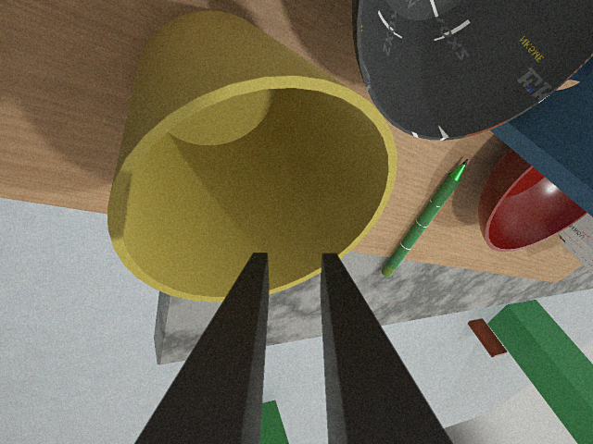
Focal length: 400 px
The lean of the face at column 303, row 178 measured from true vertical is 10 degrees.
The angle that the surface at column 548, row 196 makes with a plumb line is 46 degrees.
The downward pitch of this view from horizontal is 40 degrees.
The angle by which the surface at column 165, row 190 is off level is 80 degrees.
